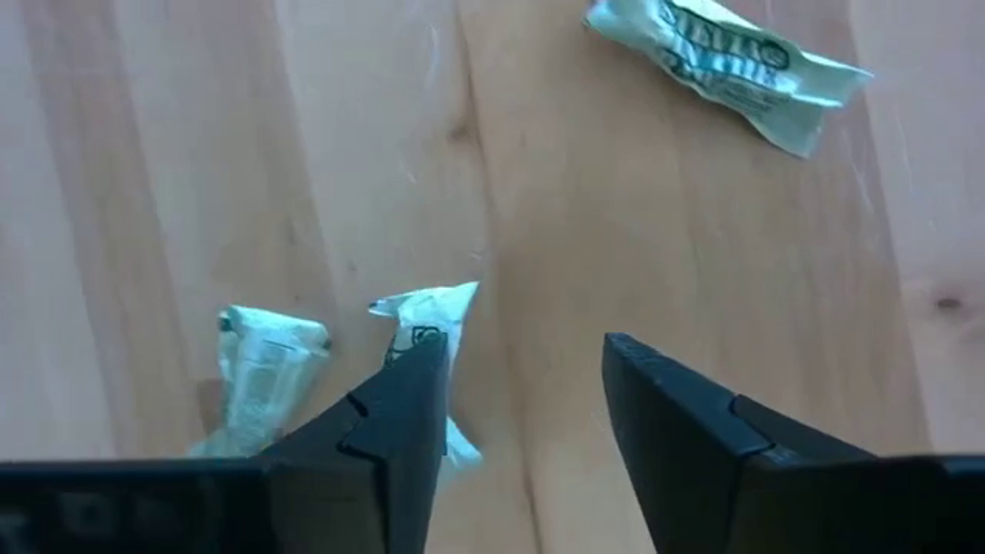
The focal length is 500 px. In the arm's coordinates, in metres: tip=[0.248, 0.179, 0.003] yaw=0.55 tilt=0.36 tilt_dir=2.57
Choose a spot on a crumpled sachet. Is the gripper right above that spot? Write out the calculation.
Crumpled sachet: at (439, 300)
Going straight down, the gripper lands at: (540, 349)
Error right in the image ≈ -0.023 m
Error up in the image ≈ 0.012 m
Image right, in the arm's axes = (cos(yaw), sin(yaw)) = (cos(0.55), sin(0.55)) = (0.853, 0.523)
Image up, in the arm's axes = (-sin(yaw), cos(yaw)) = (-0.523, 0.853)
Move = error right * image right + error up * image up = -0.023 * (0.853, 0.523) + 0.012 * (-0.523, 0.853) = (-0.026, -0.002) m
Goal = tip + move = (0.248, 0.179) + (-0.026, -0.002) = (0.222, 0.177) m
Distance to move = sqrt((-0.026)^2 + (-0.002)^2) = 0.026 m
Lined up (within 0.02 m)? 0.026 >= 0.02, so no
